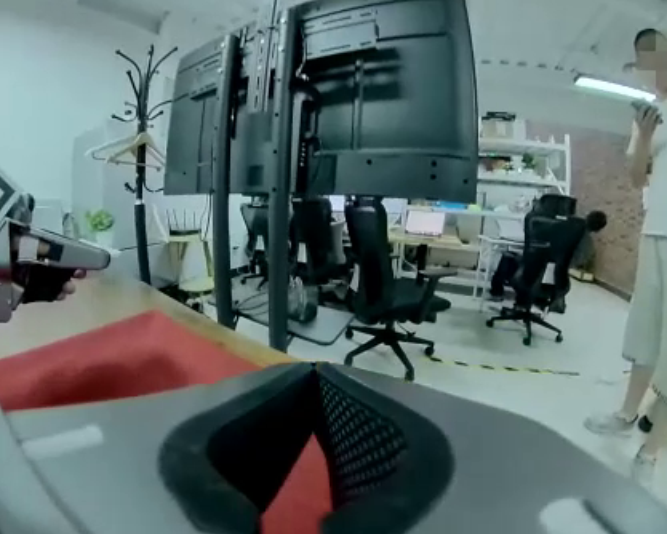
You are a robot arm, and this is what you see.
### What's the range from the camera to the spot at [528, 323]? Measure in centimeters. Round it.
164 centimeters.

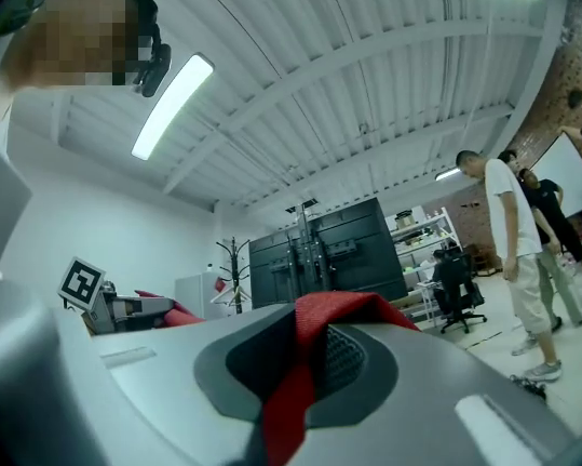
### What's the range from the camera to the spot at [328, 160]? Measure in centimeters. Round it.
224 centimeters.

